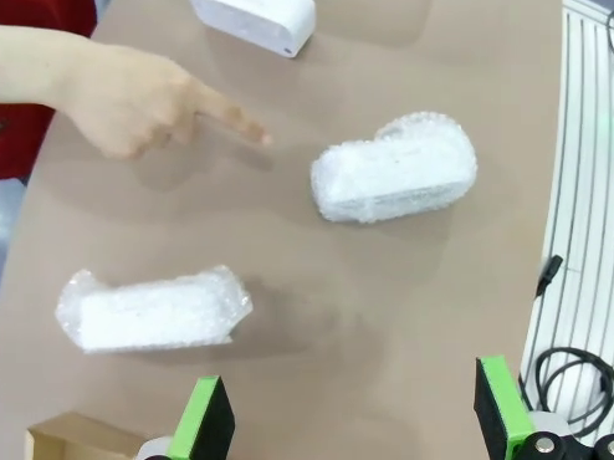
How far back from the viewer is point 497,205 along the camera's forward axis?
1.511ft

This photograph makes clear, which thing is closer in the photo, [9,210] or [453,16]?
[453,16]

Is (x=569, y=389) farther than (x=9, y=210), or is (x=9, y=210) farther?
(x=9, y=210)

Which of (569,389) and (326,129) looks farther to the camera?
(569,389)

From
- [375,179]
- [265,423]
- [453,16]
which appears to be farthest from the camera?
[453,16]

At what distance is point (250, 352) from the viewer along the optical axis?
0.438 m

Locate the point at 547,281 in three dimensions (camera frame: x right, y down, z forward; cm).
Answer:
(33.0, 6.9, 55.9)

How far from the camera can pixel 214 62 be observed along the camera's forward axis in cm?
49.6

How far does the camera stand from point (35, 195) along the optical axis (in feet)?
1.548

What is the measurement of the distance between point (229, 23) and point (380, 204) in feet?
0.906

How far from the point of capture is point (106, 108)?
321 millimetres

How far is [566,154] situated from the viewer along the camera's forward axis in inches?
24.11

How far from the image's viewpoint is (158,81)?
1.061 feet

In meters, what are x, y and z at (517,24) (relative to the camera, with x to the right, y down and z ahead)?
(0.268, -0.273, 0.503)

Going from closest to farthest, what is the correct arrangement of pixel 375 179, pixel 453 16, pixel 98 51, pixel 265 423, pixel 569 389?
1. pixel 98 51
2. pixel 375 179
3. pixel 265 423
4. pixel 453 16
5. pixel 569 389

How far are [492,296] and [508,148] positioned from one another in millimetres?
170

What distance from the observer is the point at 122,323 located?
0.367 meters

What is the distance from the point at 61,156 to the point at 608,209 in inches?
30.40

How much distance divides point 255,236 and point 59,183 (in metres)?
0.247

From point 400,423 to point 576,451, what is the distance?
36.9 centimetres

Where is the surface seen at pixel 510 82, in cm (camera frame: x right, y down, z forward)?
(24.1, -18.1, 48.7)

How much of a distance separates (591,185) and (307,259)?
0.474 metres

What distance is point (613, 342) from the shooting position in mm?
559
